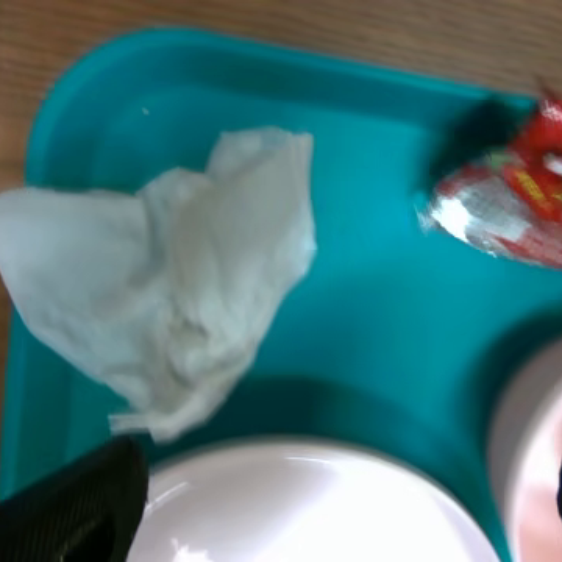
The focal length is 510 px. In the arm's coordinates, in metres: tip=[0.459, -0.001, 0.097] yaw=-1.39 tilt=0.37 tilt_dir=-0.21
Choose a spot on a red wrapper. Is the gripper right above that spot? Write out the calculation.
Red wrapper: pixel (550, 203)
Going straight down, the gripper lands at: (315, 340)
Error right in the picture: about 0.070 m
Error up in the picture: about 0.051 m
Picture right, in the arm's axes = (cos(yaw), sin(yaw)) = (cos(-1.39), sin(-1.39)) = (0.180, -0.984)
Picture up, in the arm's axes = (-sin(yaw), cos(yaw)) = (0.984, 0.180)
Move = error right * picture right + error up * picture up = 0.070 * (0.180, -0.984) + 0.051 * (0.984, 0.180) = (0.063, -0.060) m
New position = tip + move = (0.459, -0.001) + (0.063, -0.060) = (0.522, -0.061) m
Distance to move = sqrt(0.063^2 + (-0.060)^2) = 0.087 m
Lined up (within 0.02 m)? 0.087 >= 0.02, so no
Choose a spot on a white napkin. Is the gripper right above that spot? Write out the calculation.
White napkin: pixel (152, 273)
Going straight down, the gripper lands at: (315, 340)
Error right in the picture: about -0.052 m
Error up in the picture: about 0.029 m
Picture right, in the arm's axes = (cos(yaw), sin(yaw)) = (cos(-1.39), sin(-1.39)) = (0.180, -0.984)
Picture up, in the arm's axes = (-sin(yaw), cos(yaw)) = (0.984, 0.180)
Move = error right * picture right + error up * picture up = -0.052 * (0.180, -0.984) + 0.029 * (0.984, 0.180) = (0.019, 0.056) m
New position = tip + move = (0.459, -0.001) + (0.019, 0.056) = (0.478, 0.055) m
Distance to move = sqrt(0.019^2 + 0.056^2) = 0.059 m
Lined up (within 0.02 m)? 0.059 >= 0.02, so no
